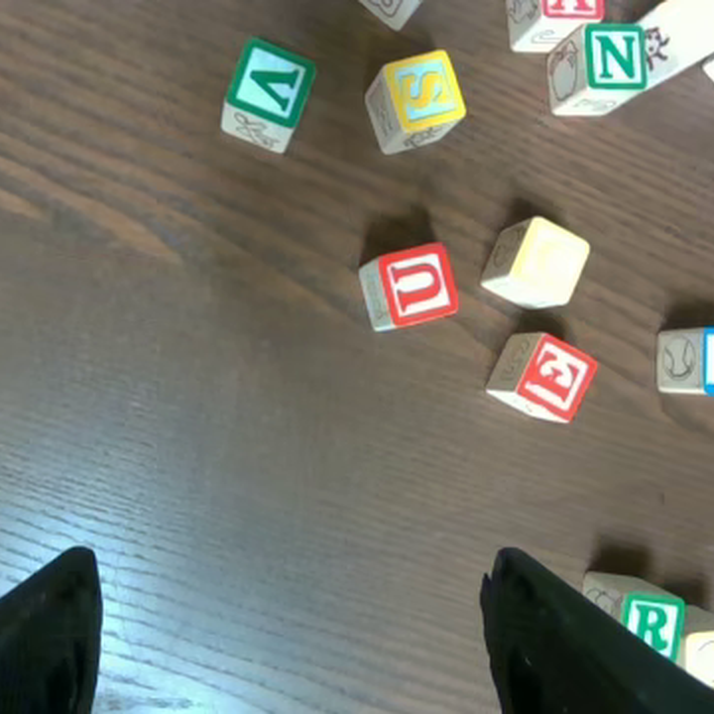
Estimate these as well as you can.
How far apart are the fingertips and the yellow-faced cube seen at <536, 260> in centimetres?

Approx. 22.1 cm.

